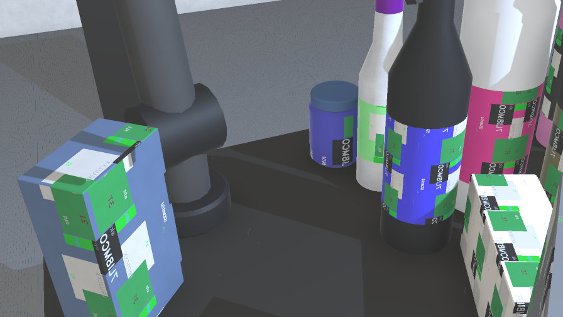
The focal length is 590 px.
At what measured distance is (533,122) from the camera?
609mm

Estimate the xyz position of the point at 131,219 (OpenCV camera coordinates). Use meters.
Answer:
(-0.125, 0.051, 0.487)

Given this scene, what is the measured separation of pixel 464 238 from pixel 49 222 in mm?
394

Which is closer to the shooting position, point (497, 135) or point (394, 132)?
point (394, 132)

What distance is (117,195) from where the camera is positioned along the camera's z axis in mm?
464

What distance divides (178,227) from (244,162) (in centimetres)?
16.6

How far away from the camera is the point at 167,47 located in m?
0.571

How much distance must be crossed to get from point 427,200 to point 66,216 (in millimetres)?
331

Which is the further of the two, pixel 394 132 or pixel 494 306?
pixel 394 132

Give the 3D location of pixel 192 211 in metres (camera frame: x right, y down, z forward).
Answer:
(-0.096, 0.057, 0.635)

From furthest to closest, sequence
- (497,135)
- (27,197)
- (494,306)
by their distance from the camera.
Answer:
(497,135) → (494,306) → (27,197)

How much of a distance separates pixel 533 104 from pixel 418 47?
162 millimetres

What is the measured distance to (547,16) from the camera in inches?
21.24

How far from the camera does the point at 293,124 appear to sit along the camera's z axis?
253.2 cm

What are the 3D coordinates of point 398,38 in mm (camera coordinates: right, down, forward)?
(123, -127, 622)

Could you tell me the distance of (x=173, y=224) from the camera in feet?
1.817

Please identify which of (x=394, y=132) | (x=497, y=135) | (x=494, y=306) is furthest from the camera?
(x=497, y=135)

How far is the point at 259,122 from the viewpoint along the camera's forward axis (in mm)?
2560

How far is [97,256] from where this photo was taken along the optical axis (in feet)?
1.502

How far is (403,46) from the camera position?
0.530 metres

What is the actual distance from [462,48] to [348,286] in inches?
9.78

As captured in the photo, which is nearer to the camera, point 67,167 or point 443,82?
point 67,167

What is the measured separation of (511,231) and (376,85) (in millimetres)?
218
